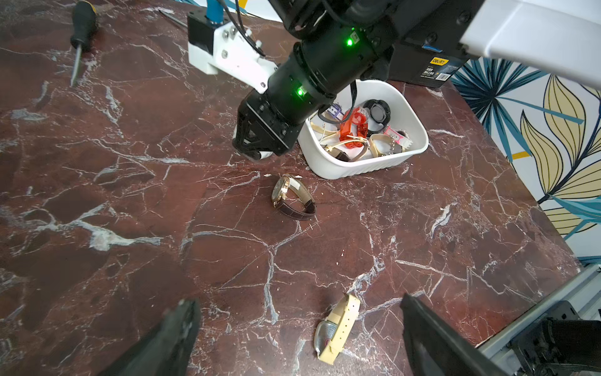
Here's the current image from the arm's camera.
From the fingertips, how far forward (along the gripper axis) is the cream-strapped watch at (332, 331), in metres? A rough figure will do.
roughly 0.09 metres

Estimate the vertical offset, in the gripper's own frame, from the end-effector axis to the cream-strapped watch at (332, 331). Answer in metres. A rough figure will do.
0.17 metres down

